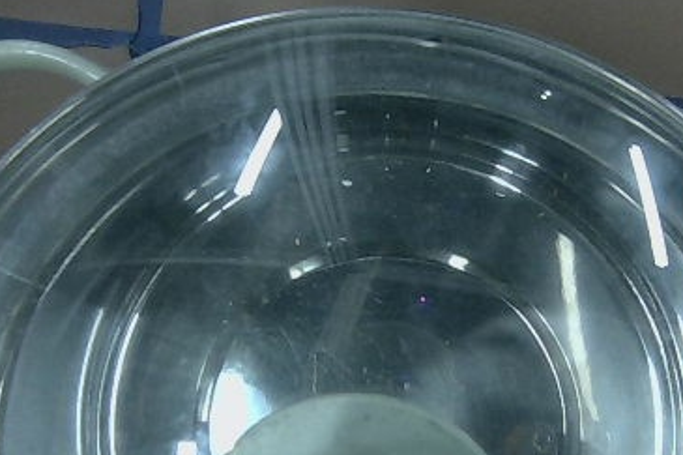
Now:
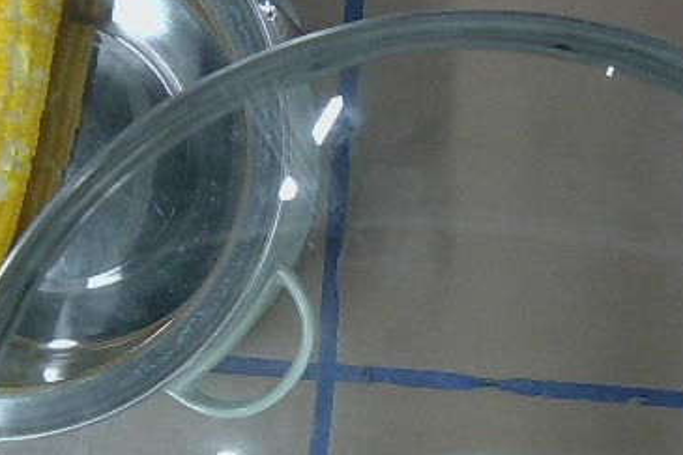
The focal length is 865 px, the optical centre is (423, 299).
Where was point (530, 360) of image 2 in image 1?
out of view
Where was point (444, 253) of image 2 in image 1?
out of view
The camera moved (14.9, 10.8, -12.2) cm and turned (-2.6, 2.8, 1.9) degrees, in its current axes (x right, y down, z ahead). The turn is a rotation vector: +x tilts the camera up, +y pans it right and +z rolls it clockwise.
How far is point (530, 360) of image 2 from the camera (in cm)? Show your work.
In image 1: out of view, so can't triangulate
Depth by eye ≈ 49.2 cm
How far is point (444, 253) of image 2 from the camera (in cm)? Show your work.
In image 1: out of view, so can't triangulate
Depth by eye ≈ 48.4 cm
